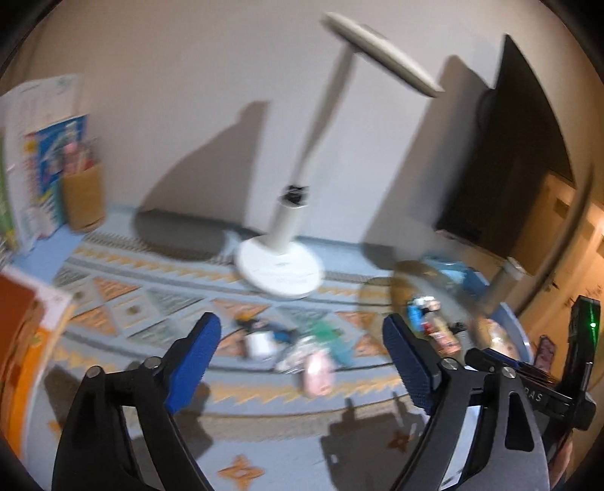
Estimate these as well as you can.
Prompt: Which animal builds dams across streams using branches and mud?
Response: Beavers build dams across streams using branches and mud.

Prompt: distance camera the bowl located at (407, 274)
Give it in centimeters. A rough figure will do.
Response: 46 centimetres.

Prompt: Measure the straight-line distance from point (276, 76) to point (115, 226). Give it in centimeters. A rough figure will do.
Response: 40 centimetres.

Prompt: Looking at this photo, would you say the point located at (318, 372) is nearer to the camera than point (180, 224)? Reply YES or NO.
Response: YES.

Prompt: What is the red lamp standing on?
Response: The lamp is white; it stands on a patterned tablecloth.

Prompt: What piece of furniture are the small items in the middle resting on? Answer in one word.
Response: Table

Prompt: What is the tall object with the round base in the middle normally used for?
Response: Lighting up a desk.

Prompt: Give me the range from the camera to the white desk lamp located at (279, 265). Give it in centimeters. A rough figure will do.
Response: 40 centimetres.

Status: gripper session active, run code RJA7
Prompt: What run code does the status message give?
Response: The run code is RJA7.

